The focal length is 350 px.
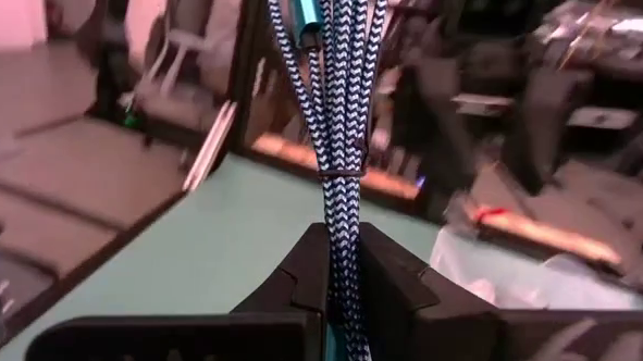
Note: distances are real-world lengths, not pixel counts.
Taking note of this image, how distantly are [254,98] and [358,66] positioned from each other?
1.696ft

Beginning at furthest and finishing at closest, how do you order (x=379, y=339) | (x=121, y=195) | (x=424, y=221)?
(x=424, y=221) > (x=121, y=195) > (x=379, y=339)

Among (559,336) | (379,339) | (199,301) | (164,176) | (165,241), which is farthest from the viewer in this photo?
(164,176)

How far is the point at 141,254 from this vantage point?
0.371 meters

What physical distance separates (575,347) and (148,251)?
40.8 centimetres

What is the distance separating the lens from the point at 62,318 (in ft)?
0.942

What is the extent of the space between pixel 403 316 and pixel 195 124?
628 mm

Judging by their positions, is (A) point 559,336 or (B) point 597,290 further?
(B) point 597,290

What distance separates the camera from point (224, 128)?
22.27 inches

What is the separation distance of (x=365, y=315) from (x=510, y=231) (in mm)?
625

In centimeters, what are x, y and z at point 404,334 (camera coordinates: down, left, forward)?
(2.9, -1.6, 6.7)

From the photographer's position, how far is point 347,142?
93 mm

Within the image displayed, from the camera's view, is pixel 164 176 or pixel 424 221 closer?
pixel 164 176

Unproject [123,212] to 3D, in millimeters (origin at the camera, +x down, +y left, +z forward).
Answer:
(40, 248, 437)

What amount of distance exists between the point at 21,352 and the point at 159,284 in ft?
0.367

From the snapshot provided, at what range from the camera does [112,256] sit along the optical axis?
362mm

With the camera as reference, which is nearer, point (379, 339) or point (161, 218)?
point (379, 339)

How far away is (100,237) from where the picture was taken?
390mm

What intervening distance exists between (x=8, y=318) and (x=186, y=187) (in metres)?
0.266

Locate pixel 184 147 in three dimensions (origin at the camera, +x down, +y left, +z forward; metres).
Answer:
(-0.059, 0.245, 0.630)

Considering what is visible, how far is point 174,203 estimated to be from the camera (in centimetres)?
46.7

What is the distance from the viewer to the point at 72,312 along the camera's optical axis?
29.4 centimetres

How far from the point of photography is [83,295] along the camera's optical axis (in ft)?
1.023
